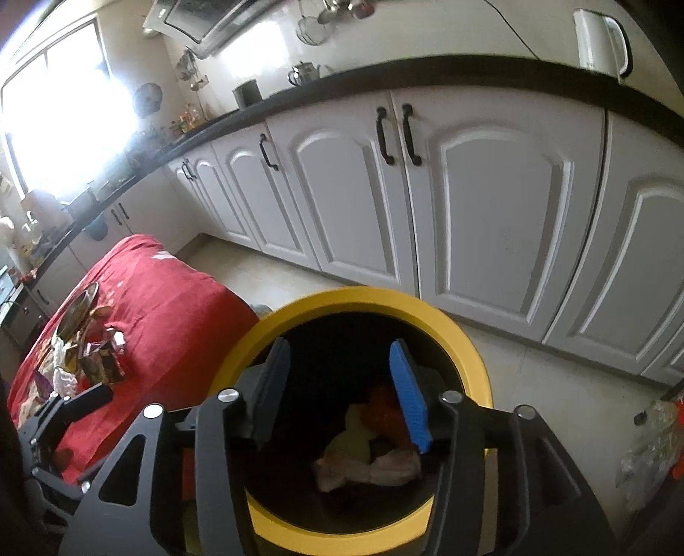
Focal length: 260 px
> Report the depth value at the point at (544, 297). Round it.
About 0.47 m.
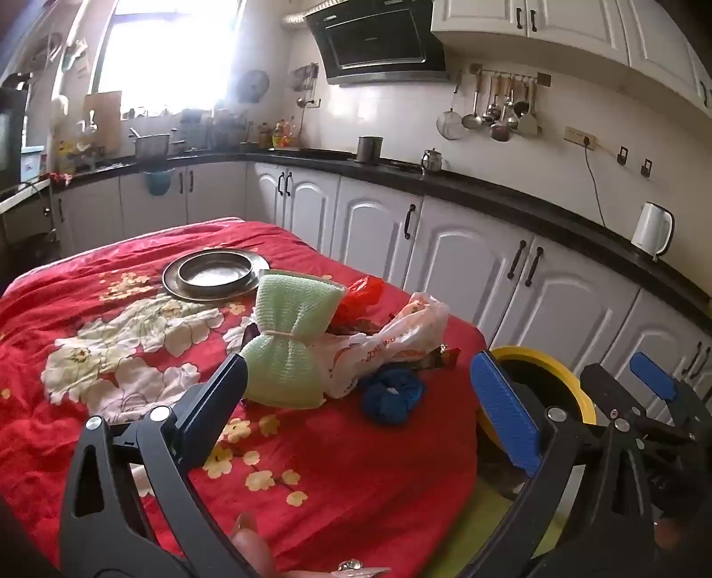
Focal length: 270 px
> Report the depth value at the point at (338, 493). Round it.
About 0.18 m.
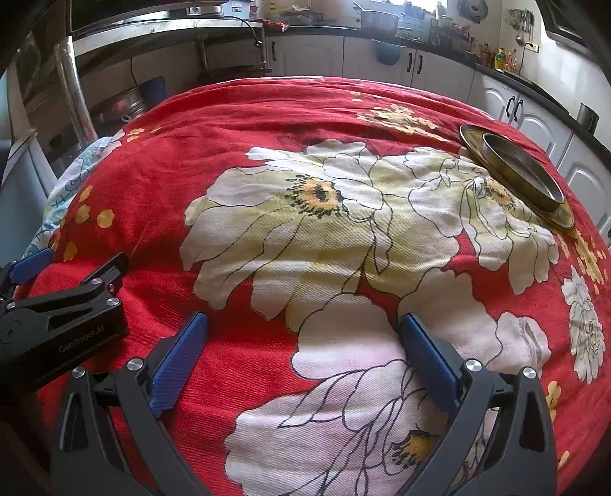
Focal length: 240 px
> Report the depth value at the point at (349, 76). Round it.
About 1.04 m.
